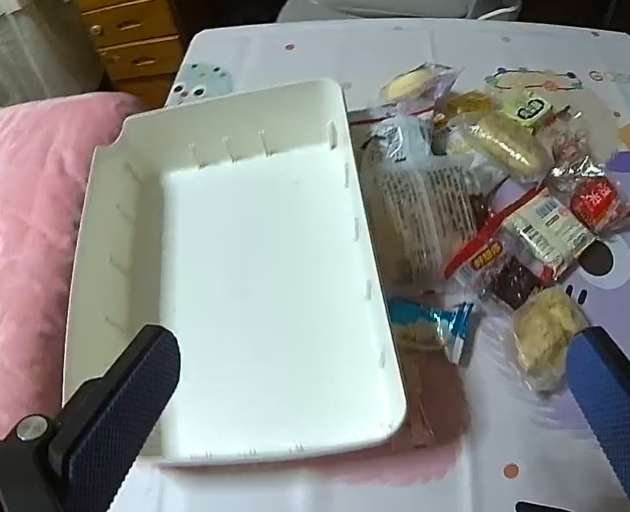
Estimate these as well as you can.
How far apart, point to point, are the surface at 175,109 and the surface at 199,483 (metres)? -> 0.338m
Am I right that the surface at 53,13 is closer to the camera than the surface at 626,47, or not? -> no
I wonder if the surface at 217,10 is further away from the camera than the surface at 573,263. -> yes
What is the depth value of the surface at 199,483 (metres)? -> 0.344m
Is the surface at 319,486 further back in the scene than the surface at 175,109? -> no
